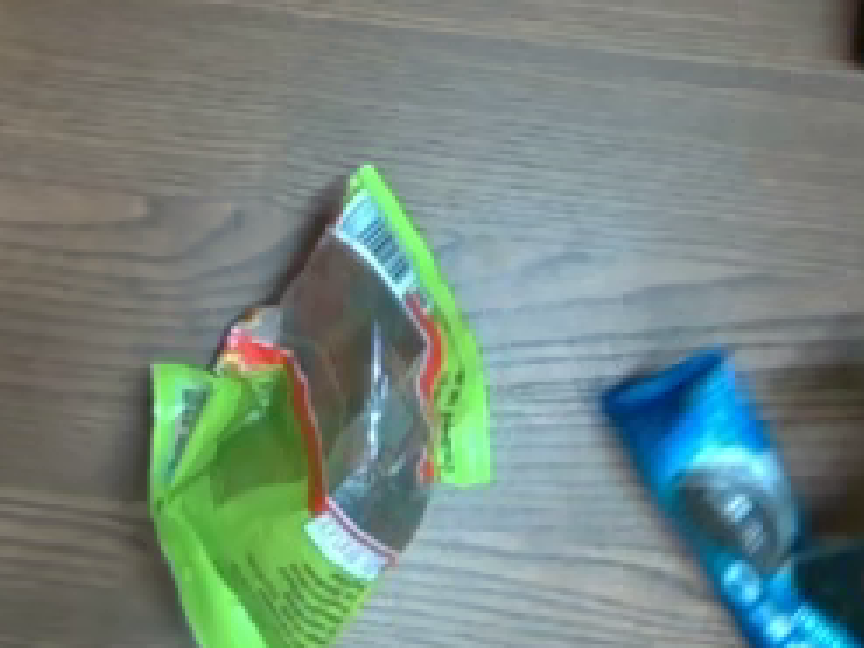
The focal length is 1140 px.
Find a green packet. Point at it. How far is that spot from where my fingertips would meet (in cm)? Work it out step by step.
Where the fingertips would meet: pixel (282, 560), depth ≈ 9.5 cm
Green packet: pixel (313, 432), depth ≈ 40.4 cm
Ahead = object depth − fingertip depth = 40.4 − 9.5 = 30.9 cm
Right of the fingertips ≈ 0.8 cm
Down from the fingertips ≈ 6.4 cm
Distance = √(ahead² + right² + down²) = √(30.9² + 0.8² + 6.4²) = 31.6 cm
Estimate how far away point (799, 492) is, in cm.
46.6
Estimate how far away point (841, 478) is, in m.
0.468
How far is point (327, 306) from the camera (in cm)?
43.4
